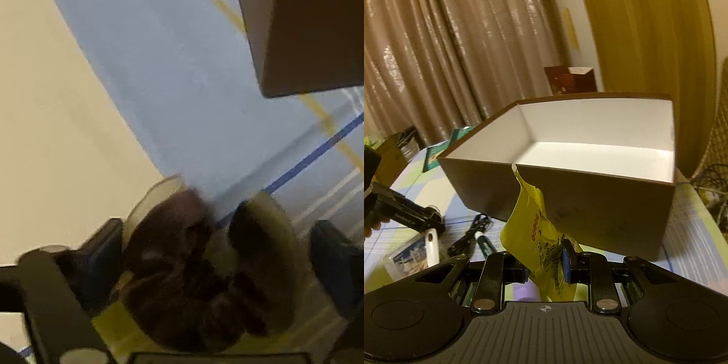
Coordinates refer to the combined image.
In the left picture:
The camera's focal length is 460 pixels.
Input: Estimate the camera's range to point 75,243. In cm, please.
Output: 19.3 centimetres
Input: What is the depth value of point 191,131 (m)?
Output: 0.204 metres
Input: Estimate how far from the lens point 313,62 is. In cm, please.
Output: 18.1 centimetres
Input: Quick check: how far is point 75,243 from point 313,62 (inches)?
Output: 4.9 inches
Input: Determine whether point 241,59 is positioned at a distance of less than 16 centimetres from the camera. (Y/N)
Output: N
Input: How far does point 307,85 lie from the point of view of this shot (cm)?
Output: 19.8 centimetres
